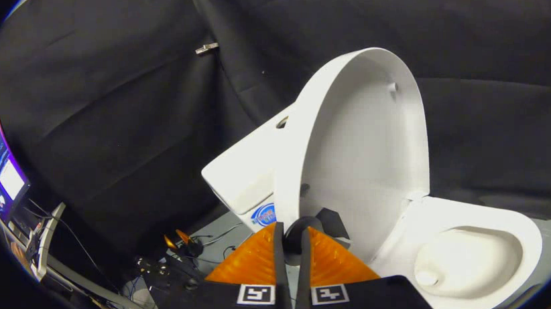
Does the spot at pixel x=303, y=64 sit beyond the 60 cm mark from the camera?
Yes
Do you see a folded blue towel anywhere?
No
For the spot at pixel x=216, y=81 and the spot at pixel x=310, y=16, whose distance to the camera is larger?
The spot at pixel x=216, y=81
